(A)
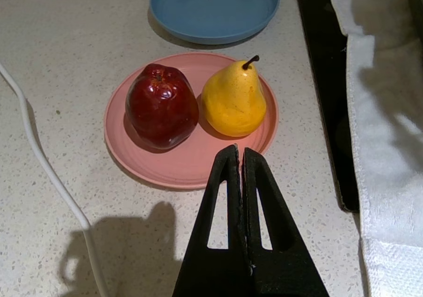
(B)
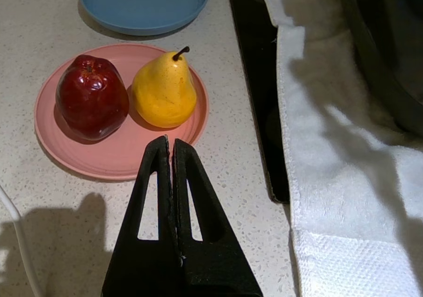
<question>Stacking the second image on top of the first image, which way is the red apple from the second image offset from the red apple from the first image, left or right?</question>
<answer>left</answer>
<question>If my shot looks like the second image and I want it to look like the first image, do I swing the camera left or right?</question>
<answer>left</answer>
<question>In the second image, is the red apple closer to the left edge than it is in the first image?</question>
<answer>yes</answer>
